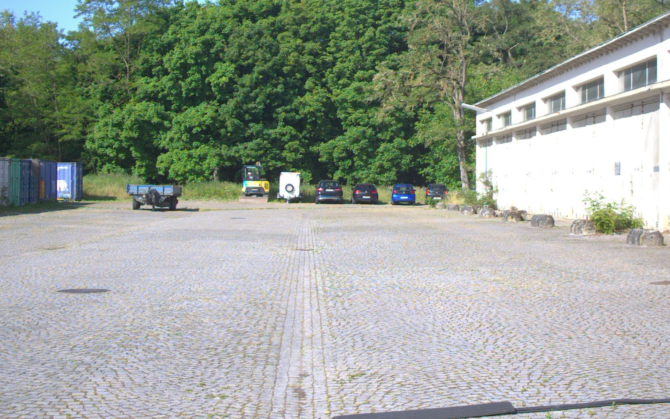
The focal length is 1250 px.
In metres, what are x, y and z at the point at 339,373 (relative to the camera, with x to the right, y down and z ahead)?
(0.03, 1.33, 10.20)

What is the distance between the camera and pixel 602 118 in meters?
42.0

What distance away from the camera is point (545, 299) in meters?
15.6

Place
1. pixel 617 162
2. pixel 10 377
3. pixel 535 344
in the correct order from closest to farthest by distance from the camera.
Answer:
pixel 10 377 → pixel 535 344 → pixel 617 162

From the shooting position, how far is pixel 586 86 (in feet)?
146

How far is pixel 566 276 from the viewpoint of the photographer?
19.3 meters

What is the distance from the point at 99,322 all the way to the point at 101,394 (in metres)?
4.54

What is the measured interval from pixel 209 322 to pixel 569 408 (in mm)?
5717

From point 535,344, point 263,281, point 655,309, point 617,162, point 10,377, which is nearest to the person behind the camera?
point 10,377

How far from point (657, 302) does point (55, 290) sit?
792 centimetres

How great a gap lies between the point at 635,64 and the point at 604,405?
1190 inches

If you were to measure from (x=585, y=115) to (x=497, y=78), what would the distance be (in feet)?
111

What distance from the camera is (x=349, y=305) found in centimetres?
1536

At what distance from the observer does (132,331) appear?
12.3m

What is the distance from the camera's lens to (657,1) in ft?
261

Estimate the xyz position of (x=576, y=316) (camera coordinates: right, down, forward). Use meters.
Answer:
(2.64, 1.16, 13.64)

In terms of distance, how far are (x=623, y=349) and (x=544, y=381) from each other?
6.16 feet

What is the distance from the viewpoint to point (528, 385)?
9.21 metres

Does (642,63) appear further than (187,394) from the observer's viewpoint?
Yes

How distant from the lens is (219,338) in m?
12.0

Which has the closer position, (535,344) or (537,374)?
(537,374)

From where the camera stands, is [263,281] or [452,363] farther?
[263,281]

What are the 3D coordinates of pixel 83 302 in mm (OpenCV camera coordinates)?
(-3089, 1131, 15323)
